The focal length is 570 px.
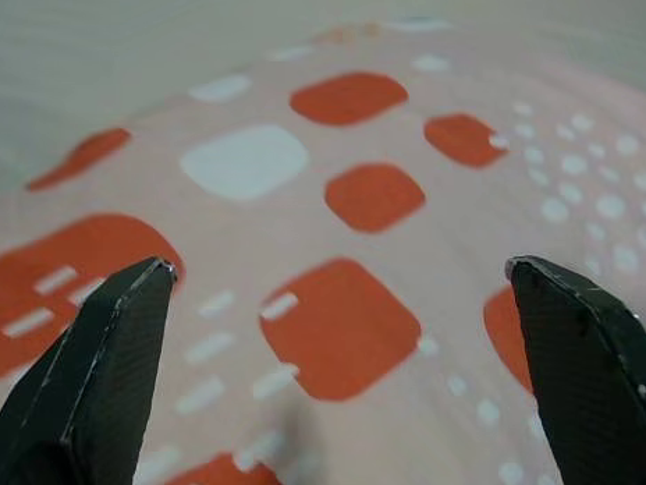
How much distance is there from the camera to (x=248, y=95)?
307 mm

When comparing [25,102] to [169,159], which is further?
[25,102]

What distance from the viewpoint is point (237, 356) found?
20.7cm

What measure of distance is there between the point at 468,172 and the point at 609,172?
0.096m

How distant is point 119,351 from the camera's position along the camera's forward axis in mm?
81

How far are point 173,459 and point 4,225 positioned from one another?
0.460 feet

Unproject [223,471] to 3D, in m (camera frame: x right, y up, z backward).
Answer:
(-0.032, -0.072, -0.182)

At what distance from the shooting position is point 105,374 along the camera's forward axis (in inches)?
2.98

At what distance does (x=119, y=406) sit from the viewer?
0.266ft

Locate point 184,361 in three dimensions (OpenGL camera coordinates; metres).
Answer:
(-0.049, -0.042, -0.203)

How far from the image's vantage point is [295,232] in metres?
0.247

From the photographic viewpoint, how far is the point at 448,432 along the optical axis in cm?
20.9

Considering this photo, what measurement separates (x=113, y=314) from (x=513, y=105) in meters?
0.326

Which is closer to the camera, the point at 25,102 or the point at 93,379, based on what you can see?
the point at 93,379

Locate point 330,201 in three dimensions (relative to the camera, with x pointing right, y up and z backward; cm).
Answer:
(0.3, 1.9, -26.1)

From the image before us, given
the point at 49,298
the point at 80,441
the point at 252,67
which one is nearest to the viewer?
the point at 80,441

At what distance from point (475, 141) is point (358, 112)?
66 millimetres

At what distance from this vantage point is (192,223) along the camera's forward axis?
0.804 ft

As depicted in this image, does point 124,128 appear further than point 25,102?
No

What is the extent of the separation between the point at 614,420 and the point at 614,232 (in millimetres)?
249

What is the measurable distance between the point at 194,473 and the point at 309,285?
0.083m

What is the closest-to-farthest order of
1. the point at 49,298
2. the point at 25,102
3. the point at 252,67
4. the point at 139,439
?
the point at 139,439, the point at 49,298, the point at 252,67, the point at 25,102

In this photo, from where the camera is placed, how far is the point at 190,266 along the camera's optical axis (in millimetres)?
230
